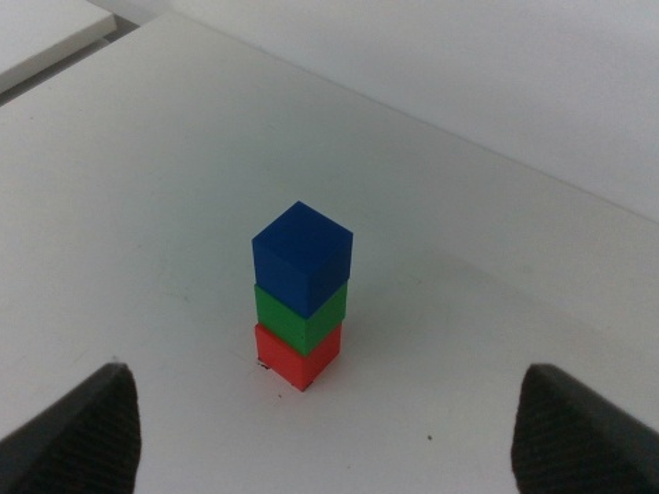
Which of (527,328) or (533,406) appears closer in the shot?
(533,406)

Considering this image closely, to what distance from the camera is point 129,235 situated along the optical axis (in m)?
0.603

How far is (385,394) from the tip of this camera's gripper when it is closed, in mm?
403

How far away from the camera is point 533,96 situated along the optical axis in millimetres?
637

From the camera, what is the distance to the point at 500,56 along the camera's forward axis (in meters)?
0.627

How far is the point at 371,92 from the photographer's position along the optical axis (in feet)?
2.470

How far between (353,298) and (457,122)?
264 millimetres

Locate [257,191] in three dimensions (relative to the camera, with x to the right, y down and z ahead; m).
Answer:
(-0.075, -0.058, 0.644)

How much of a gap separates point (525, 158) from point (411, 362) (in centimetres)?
28.9

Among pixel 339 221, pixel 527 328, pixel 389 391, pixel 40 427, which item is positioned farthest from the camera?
pixel 339 221

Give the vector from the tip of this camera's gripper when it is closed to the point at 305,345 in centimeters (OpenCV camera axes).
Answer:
(-1.7, 4.2, 34.3)

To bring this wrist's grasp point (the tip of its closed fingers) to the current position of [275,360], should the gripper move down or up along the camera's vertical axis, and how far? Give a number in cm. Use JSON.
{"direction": "down", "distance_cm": 6.2}

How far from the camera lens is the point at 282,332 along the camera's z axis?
47.0 cm

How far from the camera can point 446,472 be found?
0.471 metres

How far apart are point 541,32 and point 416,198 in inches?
7.54

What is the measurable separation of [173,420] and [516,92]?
1.500 ft

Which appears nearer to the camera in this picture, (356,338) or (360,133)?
(356,338)

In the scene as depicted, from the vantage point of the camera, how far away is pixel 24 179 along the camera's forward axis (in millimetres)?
648

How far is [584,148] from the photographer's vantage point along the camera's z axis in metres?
0.644

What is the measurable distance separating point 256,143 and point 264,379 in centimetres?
28.8

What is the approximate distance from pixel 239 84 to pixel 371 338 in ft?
1.245

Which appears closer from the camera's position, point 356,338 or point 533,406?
point 533,406

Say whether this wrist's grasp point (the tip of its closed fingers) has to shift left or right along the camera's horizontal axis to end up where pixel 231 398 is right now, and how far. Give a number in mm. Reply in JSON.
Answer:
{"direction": "left", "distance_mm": 79}

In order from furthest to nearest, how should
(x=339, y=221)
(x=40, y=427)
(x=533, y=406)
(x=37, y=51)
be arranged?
1. (x=37, y=51)
2. (x=339, y=221)
3. (x=533, y=406)
4. (x=40, y=427)

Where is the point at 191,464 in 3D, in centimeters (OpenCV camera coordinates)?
(-10.4, 16.5, 46.7)

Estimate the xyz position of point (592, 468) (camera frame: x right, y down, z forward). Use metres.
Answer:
(0.038, 0.032, 0.094)

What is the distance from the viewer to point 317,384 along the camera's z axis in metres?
0.513
